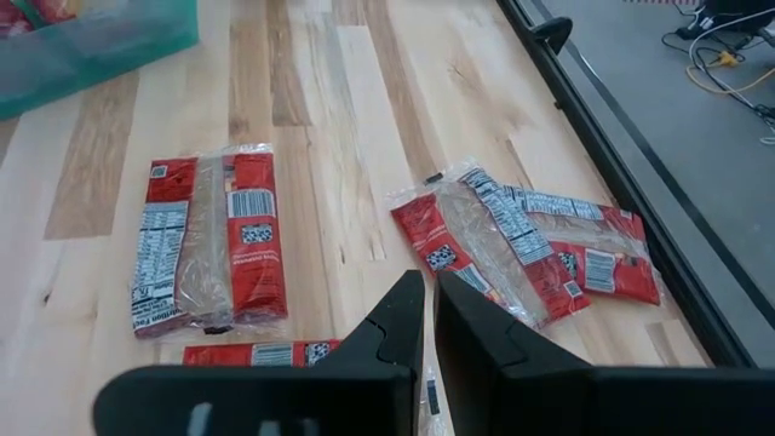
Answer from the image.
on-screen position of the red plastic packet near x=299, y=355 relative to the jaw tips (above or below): Below.
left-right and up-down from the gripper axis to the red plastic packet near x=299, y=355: Left by 7.5 centimetres; down by 12.5 centimetres.
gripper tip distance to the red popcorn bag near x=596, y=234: 32.1 centimetres.
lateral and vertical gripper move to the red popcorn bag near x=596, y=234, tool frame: Right by 18.3 centimetres; down by 8.7 centimetres.
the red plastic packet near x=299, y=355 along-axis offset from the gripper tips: 12.3 centimetres.
